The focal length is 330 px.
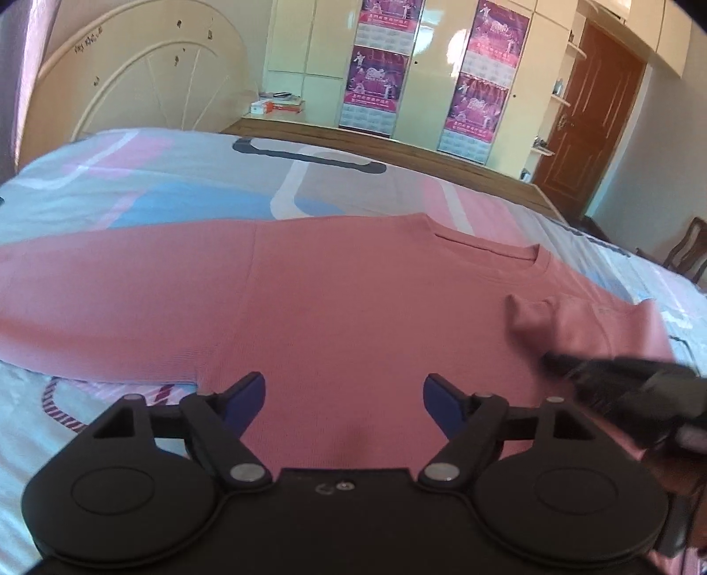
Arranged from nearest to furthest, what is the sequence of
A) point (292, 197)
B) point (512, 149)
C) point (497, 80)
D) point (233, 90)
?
point (292, 197), point (233, 90), point (497, 80), point (512, 149)

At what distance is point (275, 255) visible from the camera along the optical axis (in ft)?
0.964

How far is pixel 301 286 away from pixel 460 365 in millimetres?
145

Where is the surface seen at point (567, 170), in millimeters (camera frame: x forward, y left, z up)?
(2513, -2171, 1290)

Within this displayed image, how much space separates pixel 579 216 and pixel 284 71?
3.162m

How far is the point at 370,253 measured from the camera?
323mm

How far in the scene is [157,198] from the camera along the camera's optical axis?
0.334 meters

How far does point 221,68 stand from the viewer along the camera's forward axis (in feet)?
4.198

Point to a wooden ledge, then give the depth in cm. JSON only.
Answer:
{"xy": [398, 146], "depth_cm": 177.3}

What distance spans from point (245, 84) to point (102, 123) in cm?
125.7

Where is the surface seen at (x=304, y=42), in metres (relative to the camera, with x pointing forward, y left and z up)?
(1.762, 0.296, 1.815)

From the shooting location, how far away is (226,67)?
1.337 m

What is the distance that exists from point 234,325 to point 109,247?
172mm

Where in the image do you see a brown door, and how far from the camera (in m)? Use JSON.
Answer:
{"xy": [592, 115], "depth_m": 2.062}

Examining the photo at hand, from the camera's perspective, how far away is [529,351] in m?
0.268

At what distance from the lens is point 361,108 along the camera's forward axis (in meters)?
2.097

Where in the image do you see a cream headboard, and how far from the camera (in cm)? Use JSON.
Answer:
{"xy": [142, 84], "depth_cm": 77.7}

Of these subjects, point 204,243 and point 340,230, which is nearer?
point 204,243

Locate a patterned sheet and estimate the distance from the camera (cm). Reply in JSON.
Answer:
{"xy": [199, 177], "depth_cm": 38.3}

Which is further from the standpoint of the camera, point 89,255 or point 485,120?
point 485,120

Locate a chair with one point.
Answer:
(689, 252)

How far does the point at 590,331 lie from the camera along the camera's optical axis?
0.993 ft
